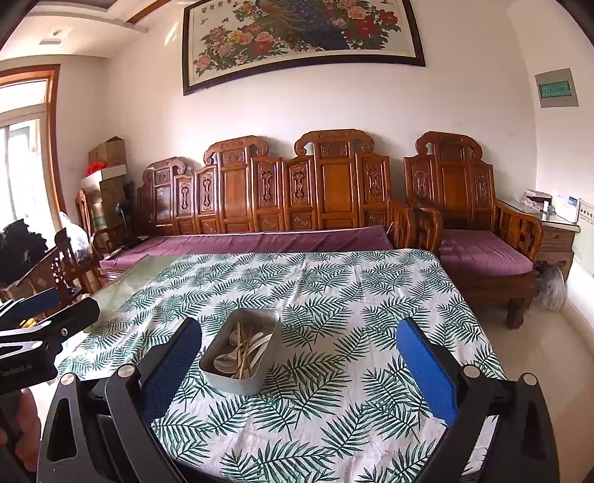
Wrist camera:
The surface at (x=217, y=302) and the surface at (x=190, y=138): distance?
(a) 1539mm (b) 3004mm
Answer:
(a) 1539mm
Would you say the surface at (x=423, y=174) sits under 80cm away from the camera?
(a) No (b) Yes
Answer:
(a) No
